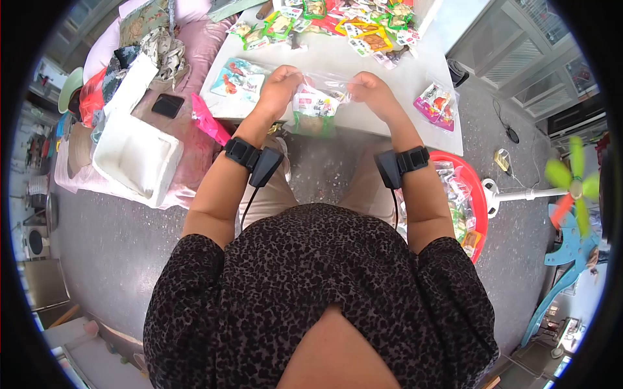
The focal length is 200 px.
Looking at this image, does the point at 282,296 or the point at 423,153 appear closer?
the point at 282,296

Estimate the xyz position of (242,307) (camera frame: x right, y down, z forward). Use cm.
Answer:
(-6.0, 9.6, 14.3)

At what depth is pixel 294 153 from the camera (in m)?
0.93

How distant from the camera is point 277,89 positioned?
0.932 ft

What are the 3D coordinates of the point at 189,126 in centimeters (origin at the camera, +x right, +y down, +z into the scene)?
(-39.6, -22.0, 52.2)

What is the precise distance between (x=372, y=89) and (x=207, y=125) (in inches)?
16.68

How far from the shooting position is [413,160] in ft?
0.97

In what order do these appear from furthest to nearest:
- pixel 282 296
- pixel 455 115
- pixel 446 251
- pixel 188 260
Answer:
pixel 455 115 → pixel 446 251 → pixel 188 260 → pixel 282 296

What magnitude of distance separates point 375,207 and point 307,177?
0.49 m

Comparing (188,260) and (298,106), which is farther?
(298,106)

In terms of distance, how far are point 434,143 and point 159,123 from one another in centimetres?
85.0

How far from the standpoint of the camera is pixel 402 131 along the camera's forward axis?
29.4 cm

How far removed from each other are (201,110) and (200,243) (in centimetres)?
42.1

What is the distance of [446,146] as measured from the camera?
0.46m

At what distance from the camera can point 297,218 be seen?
0.27m

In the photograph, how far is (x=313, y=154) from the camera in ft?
3.05

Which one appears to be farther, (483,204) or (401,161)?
(483,204)

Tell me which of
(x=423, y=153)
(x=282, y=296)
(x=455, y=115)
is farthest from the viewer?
(x=455, y=115)

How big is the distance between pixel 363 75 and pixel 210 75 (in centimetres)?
46.0

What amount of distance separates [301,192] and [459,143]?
688 millimetres

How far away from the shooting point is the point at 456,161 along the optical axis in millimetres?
757

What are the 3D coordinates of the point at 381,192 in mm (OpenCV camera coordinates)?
(173, -5, 481)

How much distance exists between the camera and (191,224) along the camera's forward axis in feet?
0.81
